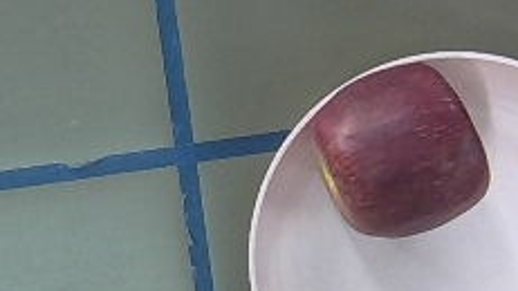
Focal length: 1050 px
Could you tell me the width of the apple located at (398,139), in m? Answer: 0.067 m
